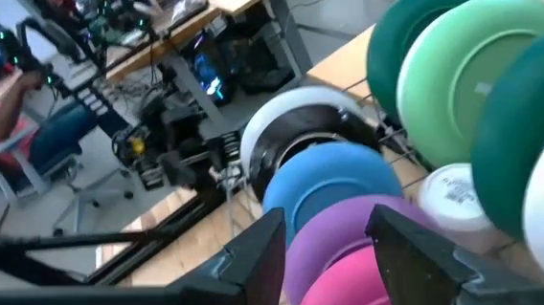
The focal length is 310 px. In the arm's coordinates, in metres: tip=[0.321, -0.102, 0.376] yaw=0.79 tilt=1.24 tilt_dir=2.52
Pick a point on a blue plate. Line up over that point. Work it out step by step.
Blue plate: at (338, 171)
Going straight down, the gripper lands: below the picture
Gap right in the picture ~ -0.036 m
Gap up in the picture ~ 0.217 m
Picture right, in the arm's axes = (cos(yaw), sin(yaw)) = (cos(0.79), sin(0.79)) = (0.704, 0.710)
Picture up, in the arm's axes = (-sin(yaw), cos(yaw)) = (-0.710, 0.704)
Move = gap right * picture right + gap up * picture up = -0.036 * (0.704, 0.710) + 0.217 * (-0.710, 0.704) = (-0.179, 0.127) m
Goal = tip + move = (0.321, -0.102) + (-0.179, 0.127) = (0.142, 0.025) m
Length of the move = sqrt((-0.179)**2 + 0.127**2) = 0.219 m
Lined up already (within 0.02 m)? 0.219 >= 0.02, so no
